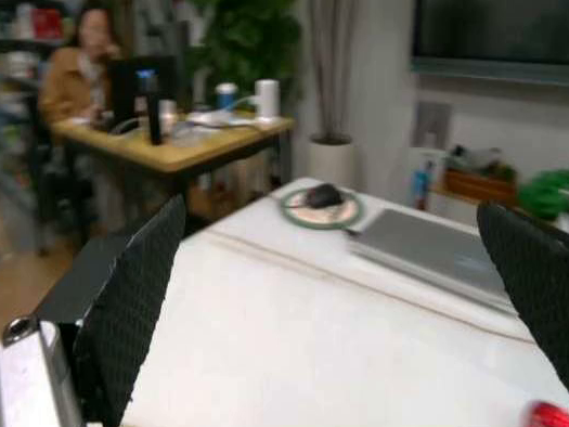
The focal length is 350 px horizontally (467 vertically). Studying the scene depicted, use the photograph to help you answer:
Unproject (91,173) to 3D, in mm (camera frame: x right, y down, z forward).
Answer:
(-1063, -164, 1957)

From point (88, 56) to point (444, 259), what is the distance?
2025 millimetres

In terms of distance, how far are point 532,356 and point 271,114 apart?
1466mm

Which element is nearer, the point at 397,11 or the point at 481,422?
the point at 481,422

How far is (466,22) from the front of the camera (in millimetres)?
1978

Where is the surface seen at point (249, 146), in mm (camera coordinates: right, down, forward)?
(-160, -232, 1629)

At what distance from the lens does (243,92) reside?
102.60 inches

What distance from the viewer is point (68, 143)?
5.810 ft

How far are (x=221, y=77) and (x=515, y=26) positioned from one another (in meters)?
1.94

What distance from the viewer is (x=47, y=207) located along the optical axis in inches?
75.68

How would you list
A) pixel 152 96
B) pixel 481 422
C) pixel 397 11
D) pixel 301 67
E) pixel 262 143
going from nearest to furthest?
pixel 481 422 < pixel 152 96 < pixel 262 143 < pixel 397 11 < pixel 301 67

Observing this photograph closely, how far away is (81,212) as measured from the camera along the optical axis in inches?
76.15

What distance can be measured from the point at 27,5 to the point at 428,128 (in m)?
2.68

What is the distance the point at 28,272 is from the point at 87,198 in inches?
23.63

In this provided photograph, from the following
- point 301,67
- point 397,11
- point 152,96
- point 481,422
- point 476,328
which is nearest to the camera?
point 481,422

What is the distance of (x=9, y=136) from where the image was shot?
299.1 centimetres

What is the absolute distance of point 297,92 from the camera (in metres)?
3.00

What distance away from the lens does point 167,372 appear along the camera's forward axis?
48.8 cm

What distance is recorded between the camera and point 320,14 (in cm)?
252.0

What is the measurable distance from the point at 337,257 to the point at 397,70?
199.9 centimetres

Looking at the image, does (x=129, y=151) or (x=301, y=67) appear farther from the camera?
(x=301, y=67)

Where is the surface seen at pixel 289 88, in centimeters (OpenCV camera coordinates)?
(4.7, -79.2, 295.1)

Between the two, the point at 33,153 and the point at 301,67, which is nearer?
the point at 33,153
